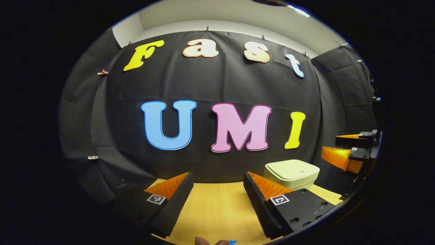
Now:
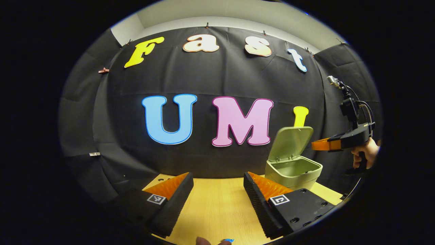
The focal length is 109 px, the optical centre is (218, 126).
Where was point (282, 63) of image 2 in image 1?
[280, 68]
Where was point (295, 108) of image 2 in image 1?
[292, 113]
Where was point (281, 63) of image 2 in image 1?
[279, 69]
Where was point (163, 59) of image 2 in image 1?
[162, 64]
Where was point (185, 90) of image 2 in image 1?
[185, 96]
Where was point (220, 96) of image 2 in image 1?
[219, 102]
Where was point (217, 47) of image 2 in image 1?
[217, 52]
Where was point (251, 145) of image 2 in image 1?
[249, 151]
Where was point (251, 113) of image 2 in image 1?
[250, 119]
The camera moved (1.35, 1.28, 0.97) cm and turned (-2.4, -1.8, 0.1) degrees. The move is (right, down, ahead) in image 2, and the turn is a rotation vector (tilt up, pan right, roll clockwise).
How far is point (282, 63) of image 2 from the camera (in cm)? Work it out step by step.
In image 1: (280, 68)
Lens distortion: too large to triangulate
Depth ≈ 56.5 cm
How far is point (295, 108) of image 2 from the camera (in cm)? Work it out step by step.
In image 1: (292, 113)
Lens distortion: too large to triangulate
Depth ≈ 60.3 cm
